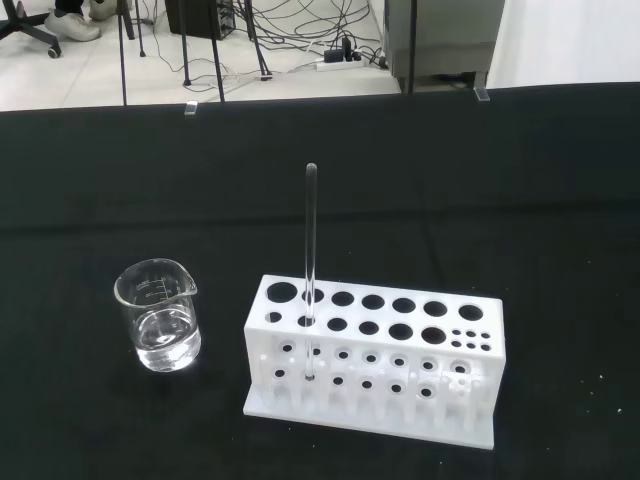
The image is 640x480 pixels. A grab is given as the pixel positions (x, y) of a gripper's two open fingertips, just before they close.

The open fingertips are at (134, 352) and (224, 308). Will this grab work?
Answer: No

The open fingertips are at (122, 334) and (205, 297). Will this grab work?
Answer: Yes

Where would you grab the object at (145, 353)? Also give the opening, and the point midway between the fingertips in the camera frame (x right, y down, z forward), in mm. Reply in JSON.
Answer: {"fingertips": [[110, 316], [204, 289]], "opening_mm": 90, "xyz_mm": [-160, 60, 597]}

